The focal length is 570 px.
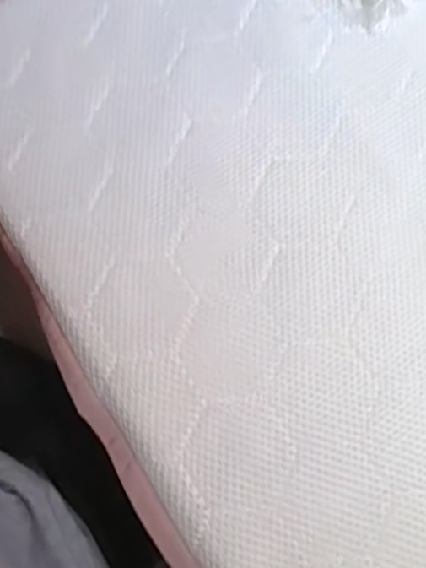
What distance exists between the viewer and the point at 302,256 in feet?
0.942

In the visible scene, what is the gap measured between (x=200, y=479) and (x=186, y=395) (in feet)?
0.127

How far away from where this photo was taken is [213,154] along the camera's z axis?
0.987 ft

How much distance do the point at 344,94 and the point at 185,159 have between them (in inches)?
3.69

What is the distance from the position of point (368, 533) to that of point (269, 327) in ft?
0.340

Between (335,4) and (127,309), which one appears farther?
(335,4)

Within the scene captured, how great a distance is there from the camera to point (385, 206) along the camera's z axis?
0.290 meters

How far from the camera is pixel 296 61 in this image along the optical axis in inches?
12.14

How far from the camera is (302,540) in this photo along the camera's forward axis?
25.9cm

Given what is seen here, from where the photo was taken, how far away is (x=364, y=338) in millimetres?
278

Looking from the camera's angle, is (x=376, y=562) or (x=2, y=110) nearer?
(x=376, y=562)

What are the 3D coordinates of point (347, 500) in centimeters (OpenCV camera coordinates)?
(6.2, 9.9, 26.1)

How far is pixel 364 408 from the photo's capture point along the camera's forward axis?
0.891ft

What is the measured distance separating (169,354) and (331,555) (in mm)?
117

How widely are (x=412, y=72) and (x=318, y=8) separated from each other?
0.065 m

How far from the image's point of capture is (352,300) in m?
0.281

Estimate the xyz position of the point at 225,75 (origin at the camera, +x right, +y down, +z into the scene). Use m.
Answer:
(0.007, -0.114, 0.308)

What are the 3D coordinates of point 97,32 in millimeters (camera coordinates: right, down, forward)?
(-63, -137, 311)

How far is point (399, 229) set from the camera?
28.6 centimetres

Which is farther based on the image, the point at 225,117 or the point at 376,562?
the point at 225,117

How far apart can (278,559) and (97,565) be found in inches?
6.79
